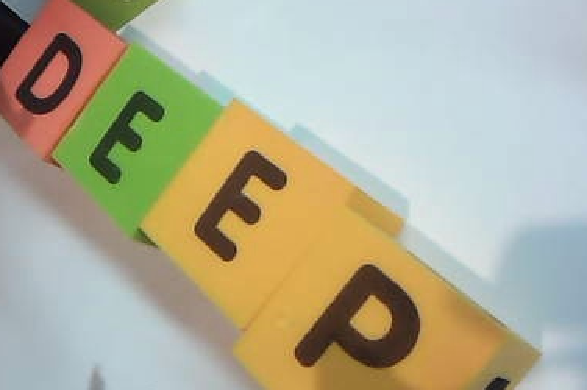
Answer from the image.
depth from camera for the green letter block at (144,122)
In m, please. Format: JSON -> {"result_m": 0.234}
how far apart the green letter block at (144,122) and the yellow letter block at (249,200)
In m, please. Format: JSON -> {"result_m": 0.050}
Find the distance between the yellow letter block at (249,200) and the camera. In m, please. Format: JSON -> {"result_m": 0.202}
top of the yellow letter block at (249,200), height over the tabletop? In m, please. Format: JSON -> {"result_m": 0.050}
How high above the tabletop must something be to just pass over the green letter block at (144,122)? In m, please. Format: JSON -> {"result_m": 0.050}
